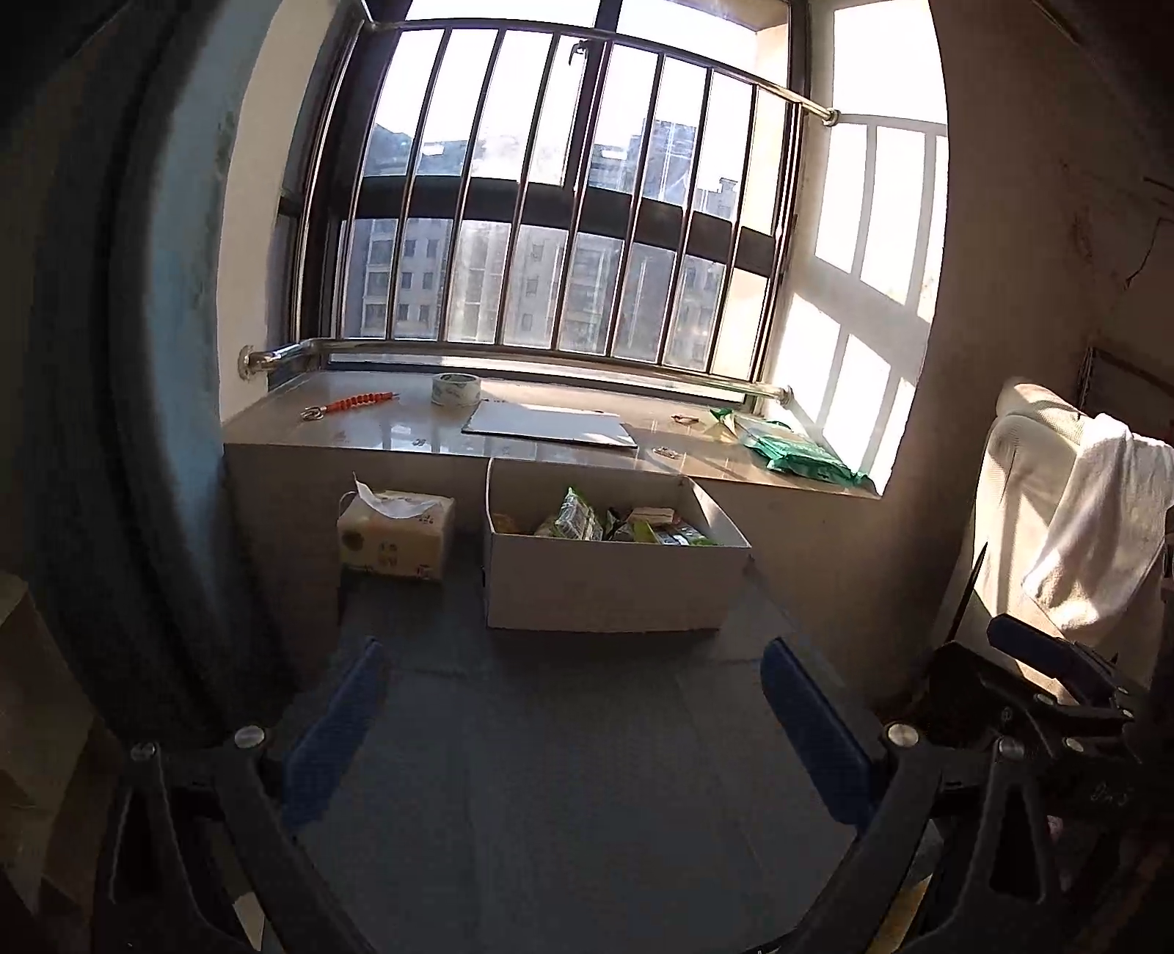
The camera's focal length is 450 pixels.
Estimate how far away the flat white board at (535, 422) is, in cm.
78.1
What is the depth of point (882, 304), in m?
0.710
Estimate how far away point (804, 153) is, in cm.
85.1
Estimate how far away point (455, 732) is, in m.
0.343
